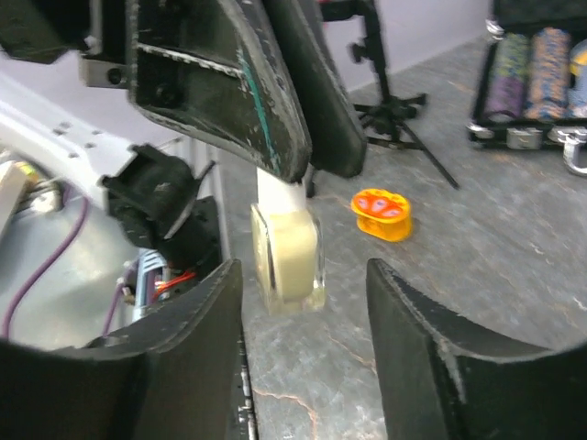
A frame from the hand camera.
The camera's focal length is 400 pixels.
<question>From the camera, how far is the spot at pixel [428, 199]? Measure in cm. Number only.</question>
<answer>43.8</answer>
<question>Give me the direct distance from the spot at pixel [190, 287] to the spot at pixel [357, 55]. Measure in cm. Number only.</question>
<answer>31.4</answer>
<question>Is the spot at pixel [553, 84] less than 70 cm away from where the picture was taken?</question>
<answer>yep</answer>
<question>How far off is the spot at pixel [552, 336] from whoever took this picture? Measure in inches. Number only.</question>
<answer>11.9</answer>
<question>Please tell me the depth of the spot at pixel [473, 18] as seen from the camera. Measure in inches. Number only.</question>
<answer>27.0</answer>
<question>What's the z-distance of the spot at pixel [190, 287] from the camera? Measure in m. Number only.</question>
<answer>0.456</answer>
